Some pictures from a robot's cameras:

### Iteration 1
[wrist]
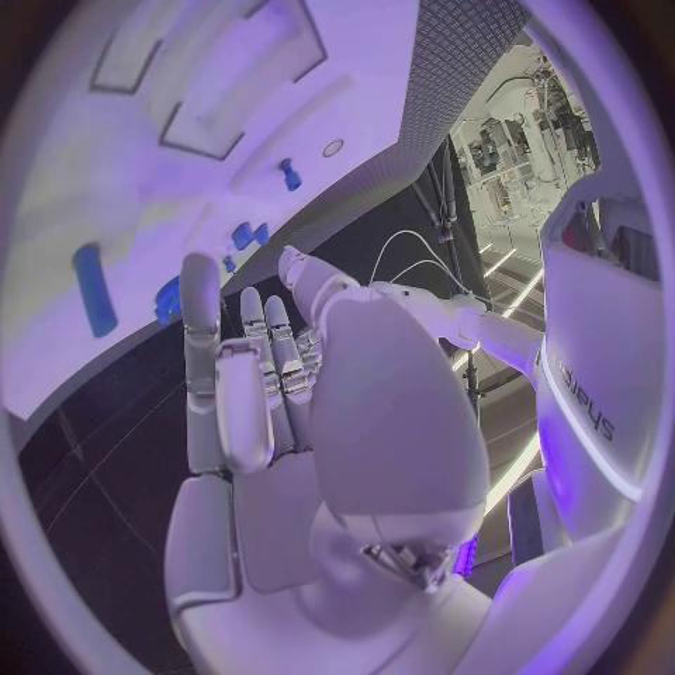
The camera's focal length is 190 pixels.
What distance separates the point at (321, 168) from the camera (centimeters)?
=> 17.3
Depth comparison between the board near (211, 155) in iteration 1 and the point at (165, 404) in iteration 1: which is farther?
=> point at (165, 404) in iteration 1
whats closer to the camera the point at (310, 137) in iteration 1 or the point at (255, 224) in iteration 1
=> point at (310, 137) in iteration 1

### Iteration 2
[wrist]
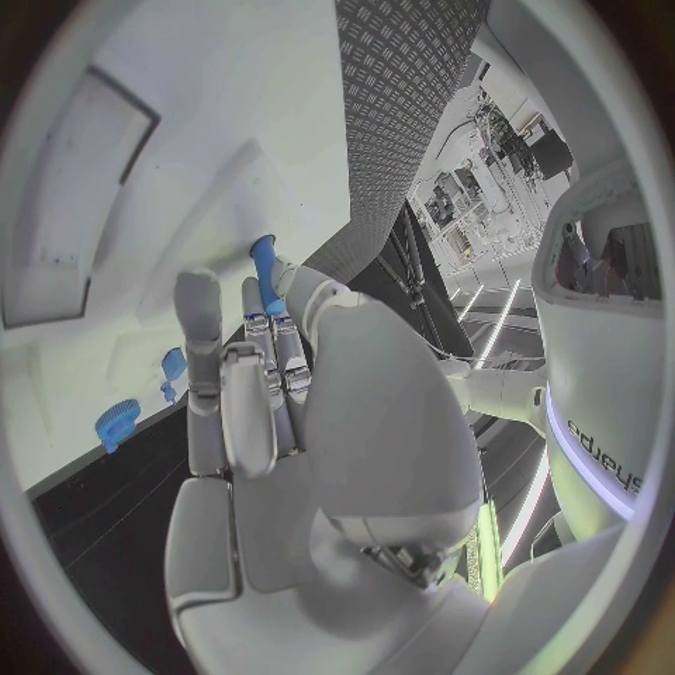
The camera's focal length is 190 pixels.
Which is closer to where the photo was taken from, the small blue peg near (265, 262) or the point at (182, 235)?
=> point at (182, 235)
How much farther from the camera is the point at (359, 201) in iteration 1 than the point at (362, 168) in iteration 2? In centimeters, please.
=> 28.7
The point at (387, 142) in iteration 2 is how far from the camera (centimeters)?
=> 12.2
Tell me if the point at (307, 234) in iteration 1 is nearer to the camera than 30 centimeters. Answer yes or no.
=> no
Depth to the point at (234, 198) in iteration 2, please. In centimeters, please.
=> 7.9
